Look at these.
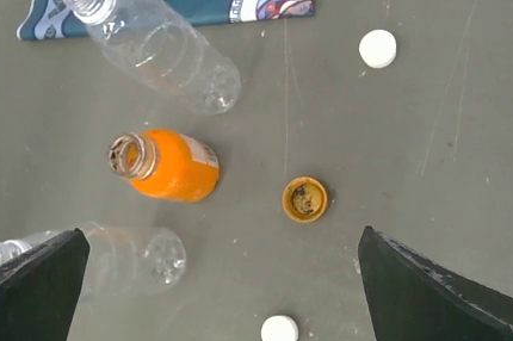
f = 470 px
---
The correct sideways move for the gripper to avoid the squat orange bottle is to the right.
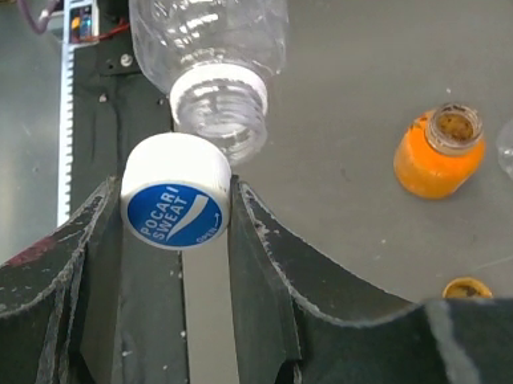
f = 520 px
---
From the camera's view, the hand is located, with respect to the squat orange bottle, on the left.
